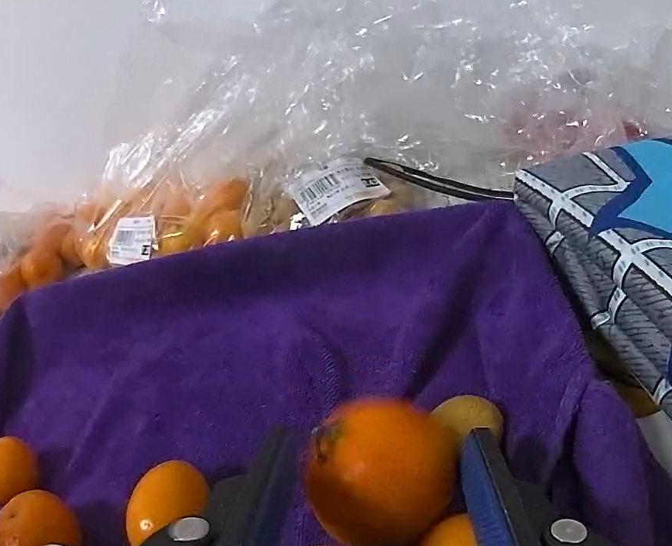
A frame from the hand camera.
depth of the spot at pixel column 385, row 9 31.0 cm
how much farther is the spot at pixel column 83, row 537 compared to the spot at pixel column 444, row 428 2.6 cm
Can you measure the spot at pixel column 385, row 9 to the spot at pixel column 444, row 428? 30.0 cm
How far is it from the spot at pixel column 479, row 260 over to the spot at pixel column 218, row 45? 28.2 cm
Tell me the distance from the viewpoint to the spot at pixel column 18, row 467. 17.1 cm
